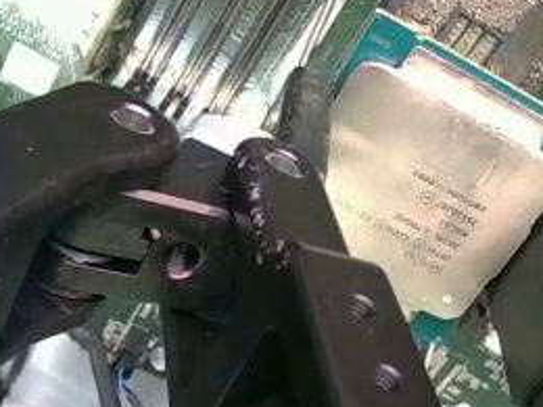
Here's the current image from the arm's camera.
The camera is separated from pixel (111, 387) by 9.8 in.
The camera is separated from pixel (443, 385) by 10.6 in.
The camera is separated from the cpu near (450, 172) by 5.5 in.
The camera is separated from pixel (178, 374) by 4.2 in.
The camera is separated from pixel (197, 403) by 3.9 in.
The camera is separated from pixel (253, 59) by 8.9 in.
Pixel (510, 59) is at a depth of 8.5 in.
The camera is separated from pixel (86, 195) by 3.8 in.
